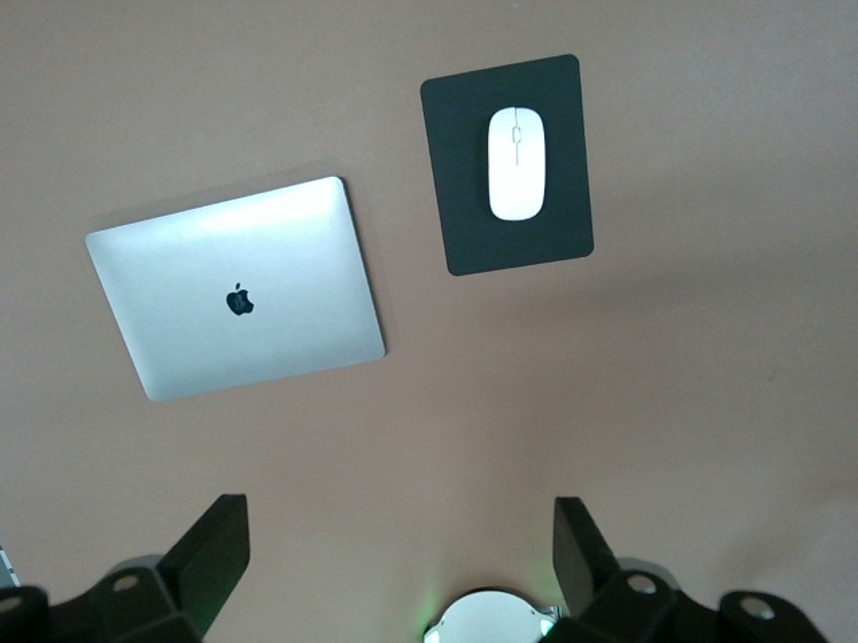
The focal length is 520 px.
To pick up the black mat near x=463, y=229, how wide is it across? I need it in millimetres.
166 mm
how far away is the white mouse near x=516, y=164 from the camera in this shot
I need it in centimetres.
53.3 cm
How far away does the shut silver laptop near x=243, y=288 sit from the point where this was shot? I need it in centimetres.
59.6 cm
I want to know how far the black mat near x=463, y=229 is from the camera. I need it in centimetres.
57.9 cm
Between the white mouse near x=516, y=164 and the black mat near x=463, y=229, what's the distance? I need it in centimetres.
9.1 cm
